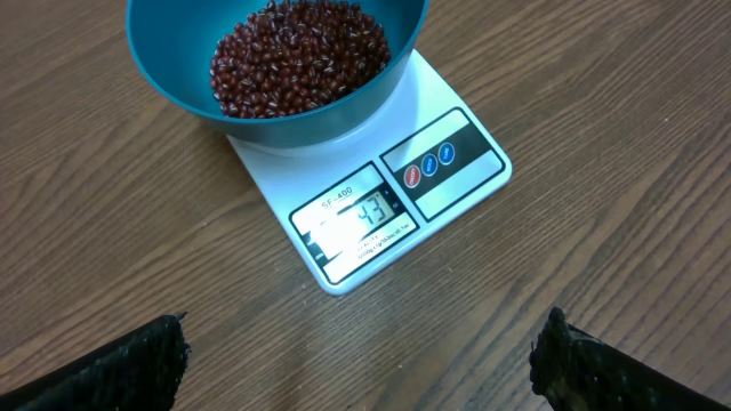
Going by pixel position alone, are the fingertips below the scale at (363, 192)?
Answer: Yes.
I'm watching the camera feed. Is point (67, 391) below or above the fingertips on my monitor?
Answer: Below.
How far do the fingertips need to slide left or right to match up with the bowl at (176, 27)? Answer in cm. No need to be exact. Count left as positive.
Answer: 12
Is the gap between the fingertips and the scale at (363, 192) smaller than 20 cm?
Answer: Yes.
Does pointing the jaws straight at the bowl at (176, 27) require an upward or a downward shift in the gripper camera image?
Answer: up
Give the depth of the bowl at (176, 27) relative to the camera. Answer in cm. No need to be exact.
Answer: 23
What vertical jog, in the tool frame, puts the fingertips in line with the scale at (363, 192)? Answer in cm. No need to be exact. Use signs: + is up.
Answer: -3
